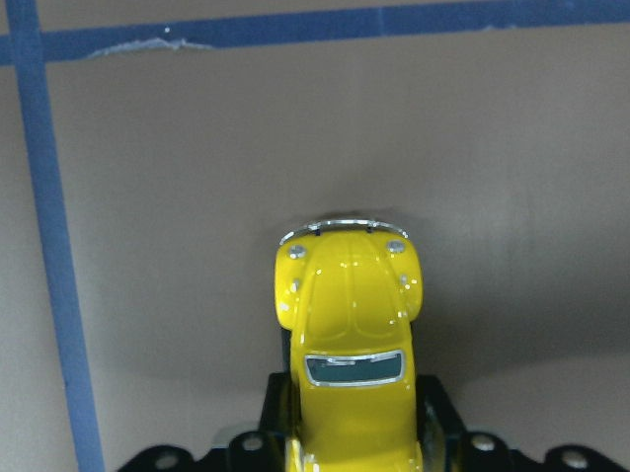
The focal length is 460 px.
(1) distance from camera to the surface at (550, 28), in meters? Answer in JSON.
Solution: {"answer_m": 0.157}
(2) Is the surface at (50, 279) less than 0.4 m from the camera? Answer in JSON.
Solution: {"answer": true}
